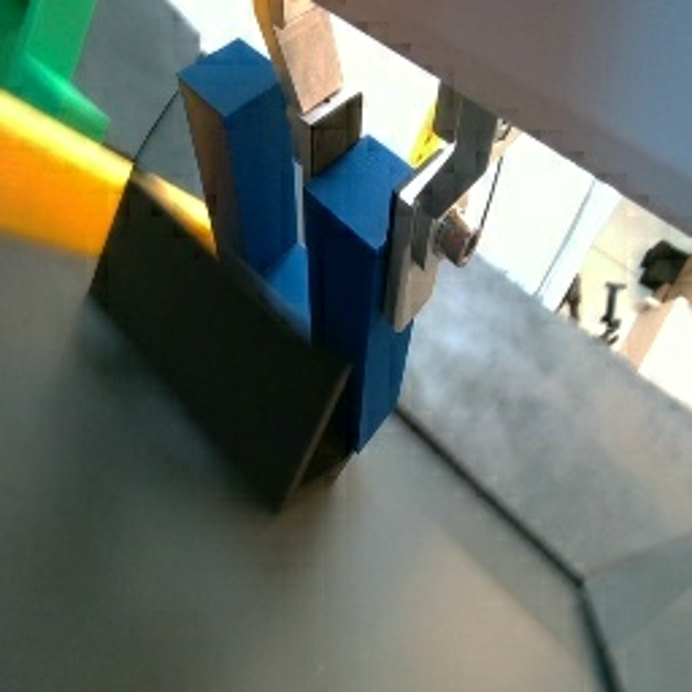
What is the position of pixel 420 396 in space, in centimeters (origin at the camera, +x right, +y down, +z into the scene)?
(7.4, 3.2, 38.1)

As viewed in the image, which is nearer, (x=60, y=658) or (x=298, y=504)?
(x=60, y=658)

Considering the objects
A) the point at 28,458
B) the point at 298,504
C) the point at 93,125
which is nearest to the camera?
the point at 28,458

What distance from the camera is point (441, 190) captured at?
10.8 cm

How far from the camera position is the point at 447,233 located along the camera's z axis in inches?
4.33

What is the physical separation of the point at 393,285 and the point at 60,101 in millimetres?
244

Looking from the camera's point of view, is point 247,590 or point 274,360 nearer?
point 247,590

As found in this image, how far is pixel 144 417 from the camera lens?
0.148 meters

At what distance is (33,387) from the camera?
124mm

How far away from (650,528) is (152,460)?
382mm

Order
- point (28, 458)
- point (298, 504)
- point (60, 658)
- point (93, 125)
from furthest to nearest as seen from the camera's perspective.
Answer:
point (93, 125)
point (298, 504)
point (28, 458)
point (60, 658)

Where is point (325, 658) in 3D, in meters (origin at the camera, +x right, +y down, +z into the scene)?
(-0.003, 0.064, 0.115)

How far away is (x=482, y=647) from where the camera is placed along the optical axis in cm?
16.9

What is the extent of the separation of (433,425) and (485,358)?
3.26 inches

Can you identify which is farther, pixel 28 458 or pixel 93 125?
pixel 93 125

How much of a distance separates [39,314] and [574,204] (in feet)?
1.810

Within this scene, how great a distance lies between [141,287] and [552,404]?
356 millimetres

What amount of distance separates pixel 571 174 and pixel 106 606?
1.916ft

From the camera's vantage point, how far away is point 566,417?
0.383m

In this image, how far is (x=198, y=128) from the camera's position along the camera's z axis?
16.4 centimetres

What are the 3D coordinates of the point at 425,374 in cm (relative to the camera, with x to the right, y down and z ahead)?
(8.1, 1.8, 39.2)

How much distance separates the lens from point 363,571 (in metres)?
0.159

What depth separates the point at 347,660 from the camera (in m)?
0.119
